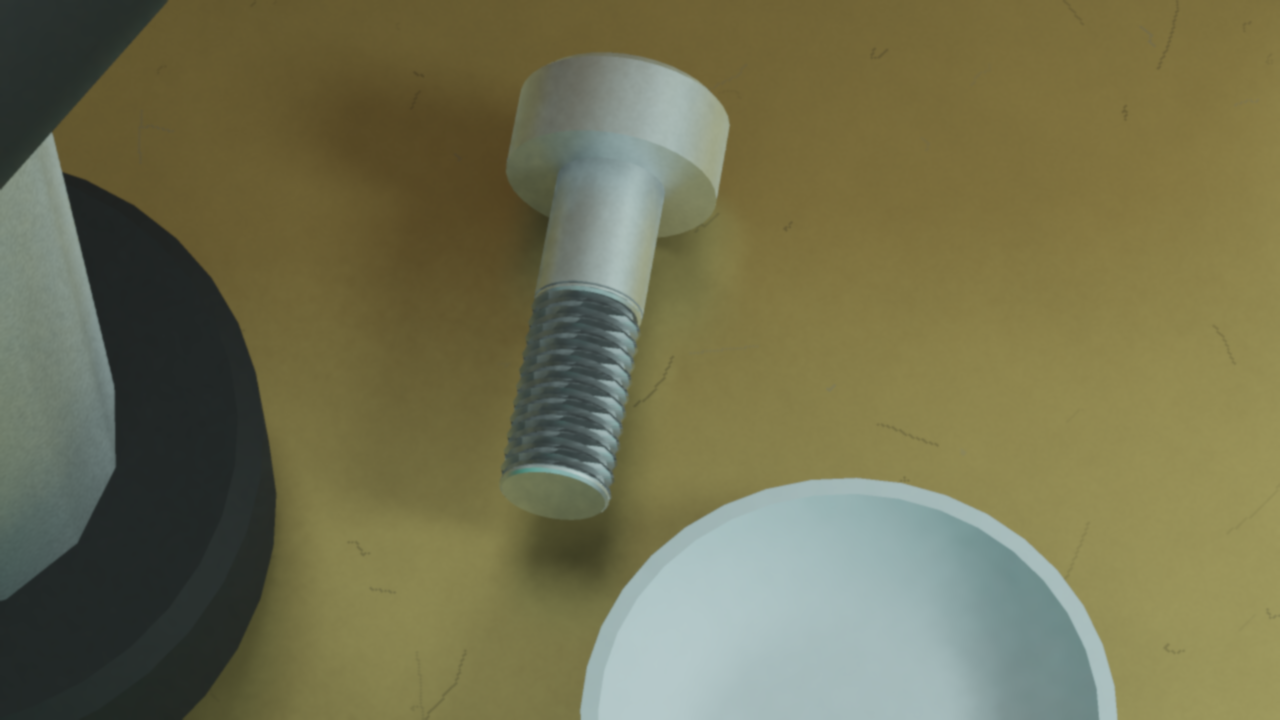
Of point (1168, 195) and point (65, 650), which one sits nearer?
point (65, 650)

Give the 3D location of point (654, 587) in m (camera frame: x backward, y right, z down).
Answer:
(-0.880, 0.002, 0.039)

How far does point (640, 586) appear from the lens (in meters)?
0.878

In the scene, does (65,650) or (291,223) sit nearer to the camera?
(65,650)

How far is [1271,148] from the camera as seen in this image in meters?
0.939

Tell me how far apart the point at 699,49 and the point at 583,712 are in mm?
145

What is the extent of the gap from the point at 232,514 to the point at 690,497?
0.086 m

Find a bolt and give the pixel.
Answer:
(607, 214)

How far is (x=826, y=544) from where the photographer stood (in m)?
0.891

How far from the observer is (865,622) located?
0.892m

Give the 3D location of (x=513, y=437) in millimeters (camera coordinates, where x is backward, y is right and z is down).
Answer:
(-891, -22, 13)

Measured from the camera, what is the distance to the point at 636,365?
0.921 meters

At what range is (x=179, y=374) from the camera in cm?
88.2

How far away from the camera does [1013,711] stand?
2.893ft

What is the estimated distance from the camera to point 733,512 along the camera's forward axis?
2.902 feet

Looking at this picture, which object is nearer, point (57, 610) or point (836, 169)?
point (57, 610)

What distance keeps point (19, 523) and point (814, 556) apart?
14.0 cm

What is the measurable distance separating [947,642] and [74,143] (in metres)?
0.188
